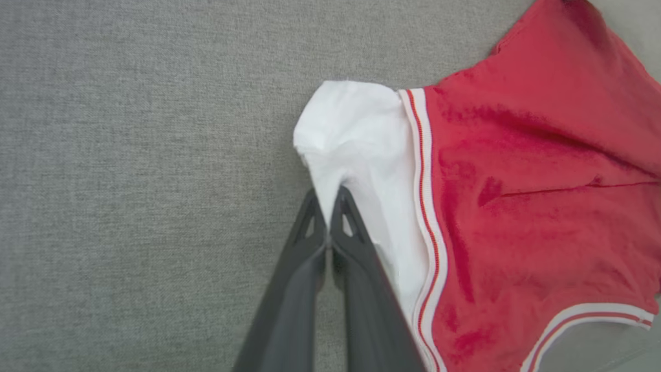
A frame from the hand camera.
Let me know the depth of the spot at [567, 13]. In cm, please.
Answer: About 28.9 cm
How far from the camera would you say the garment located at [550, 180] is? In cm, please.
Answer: About 21.6 cm
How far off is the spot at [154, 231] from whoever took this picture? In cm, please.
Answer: About 14.1 cm
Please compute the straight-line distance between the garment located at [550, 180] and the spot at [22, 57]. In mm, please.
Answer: About 309 mm
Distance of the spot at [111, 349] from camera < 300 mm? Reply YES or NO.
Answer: YES
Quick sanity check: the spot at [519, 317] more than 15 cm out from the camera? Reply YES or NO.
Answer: YES
